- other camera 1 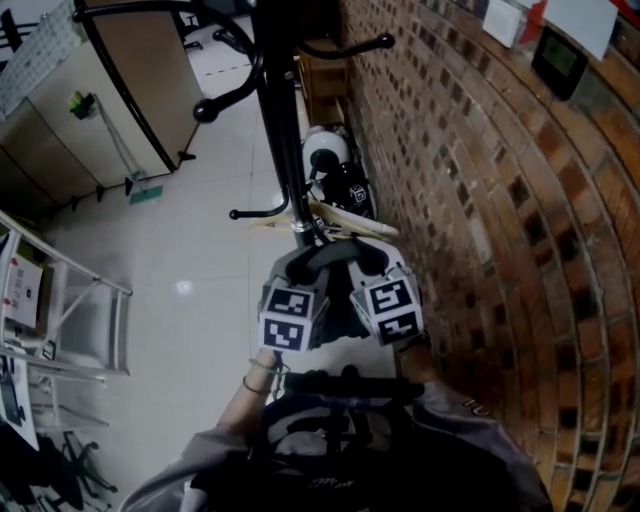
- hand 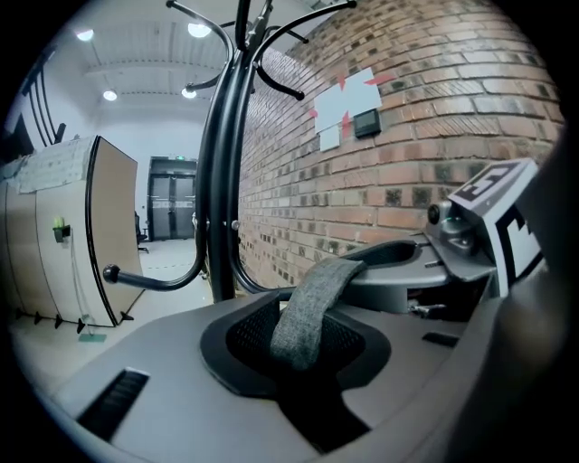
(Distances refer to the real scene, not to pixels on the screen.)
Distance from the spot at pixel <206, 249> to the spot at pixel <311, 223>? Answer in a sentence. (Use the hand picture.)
The Euclidean distance from the spot at pixel <311, 223> to the spot at pixel <206, 249> measures 46.3cm.
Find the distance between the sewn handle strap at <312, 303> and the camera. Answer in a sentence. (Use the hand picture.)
The sewn handle strap at <312, 303> sits 9.0cm from the camera.
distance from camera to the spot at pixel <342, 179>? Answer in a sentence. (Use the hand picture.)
Measured from the camera, the spot at pixel <342, 179> is 43.5cm away.
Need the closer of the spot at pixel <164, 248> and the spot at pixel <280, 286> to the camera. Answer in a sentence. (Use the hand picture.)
Comparing the spot at pixel <164, 248> and the spot at pixel <280, 286>, the smaller distance from the camera belongs to the spot at pixel <280, 286>.
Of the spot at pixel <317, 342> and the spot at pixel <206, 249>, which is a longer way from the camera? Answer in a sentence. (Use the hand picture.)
Looking at the spot at pixel <317, 342> and the spot at pixel <206, 249>, the one further back is the spot at pixel <206, 249>.
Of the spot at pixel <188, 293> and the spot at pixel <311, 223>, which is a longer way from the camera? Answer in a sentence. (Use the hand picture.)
Of the spot at pixel <188, 293> and the spot at pixel <311, 223>, the one sitting further away is the spot at pixel <188, 293>.
